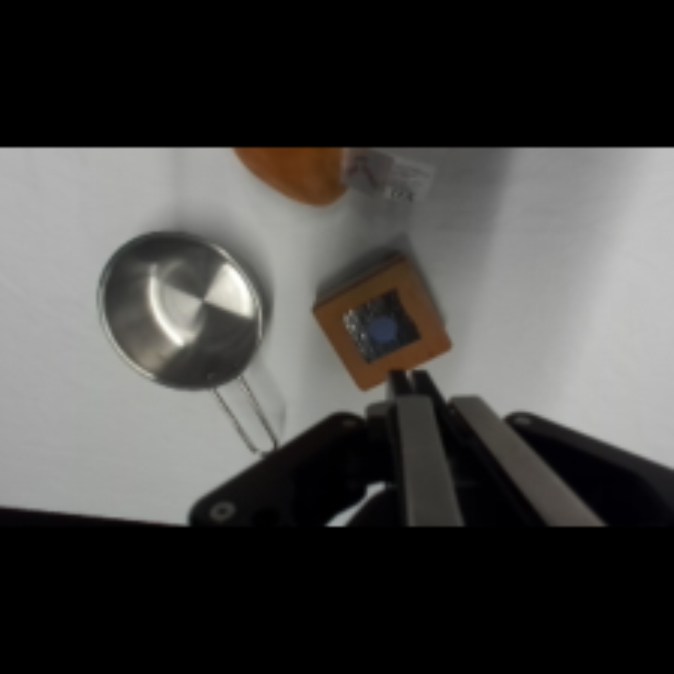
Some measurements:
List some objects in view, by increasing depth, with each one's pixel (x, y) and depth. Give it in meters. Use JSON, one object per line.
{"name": "orange object with tag", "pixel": [311, 176], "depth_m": 0.242}
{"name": "orange square box", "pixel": [395, 272], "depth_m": 0.292}
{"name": "stainless steel saucepan", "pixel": [176, 308], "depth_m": 0.346}

